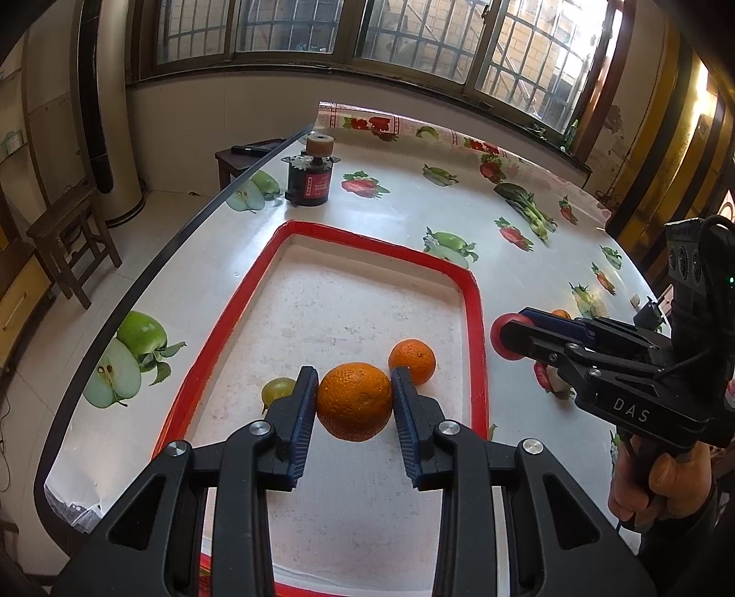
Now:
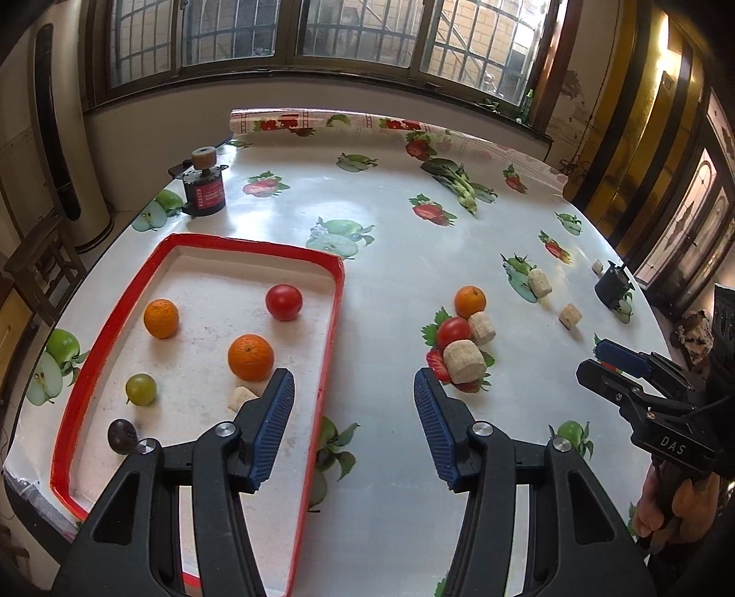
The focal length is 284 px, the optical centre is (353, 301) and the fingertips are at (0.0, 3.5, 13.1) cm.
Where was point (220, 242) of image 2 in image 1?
[345, 236]
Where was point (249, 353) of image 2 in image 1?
[422, 359]
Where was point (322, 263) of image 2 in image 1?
[451, 275]
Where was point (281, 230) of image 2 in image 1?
[395, 234]
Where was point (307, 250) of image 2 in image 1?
[436, 259]
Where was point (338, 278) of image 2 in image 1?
[471, 291]
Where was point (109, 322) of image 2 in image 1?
[227, 311]
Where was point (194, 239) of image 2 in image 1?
[315, 230]
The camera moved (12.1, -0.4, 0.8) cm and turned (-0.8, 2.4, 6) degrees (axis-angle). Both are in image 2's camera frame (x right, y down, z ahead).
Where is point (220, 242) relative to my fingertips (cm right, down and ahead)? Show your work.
In image 1: (345, 236)
Lens distortion: too large to triangulate
Depth by eye ≈ 27.5 cm
Right of the camera ≈ -14.2 cm
Down from the camera ≈ -6.3 cm
Offset = (right, down, depth) − fingertips = (-14.2, -6.3, 27.5) − (0.0, 3.5, 13.1) = (-14.2, -9.8, 14.4) cm
Between the fingers? no
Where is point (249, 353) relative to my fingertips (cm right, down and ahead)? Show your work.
In image 1: (422, 359)
Lens distortion: small
Corrected for the turn = (422, 359) rotated by (0.8, -2.4, -6) degrees = (415, 348)
Disparity in x = 415 − 249 = 166 px
Pixels from centre = 415 − 353 = 62 px
Depth = (focal length × move right − pixels from centre × move ahead) / disparity = (284 × 12.1 − 62 × 0.8) / 166 = (3436.4 − 49.6) / 166 = 3386.8 / 166 = 20.4 cm
Right of the camera ≈ -7.9 cm
Down from the camera ≈ 4.0 cm
Offset = (right, down, depth) − fingertips = (-7.9, 4.0, 20.4) − (0.0, 3.5, 13.1) = (-7.9, 0.5, 7.3) cm
Between the fingers? no
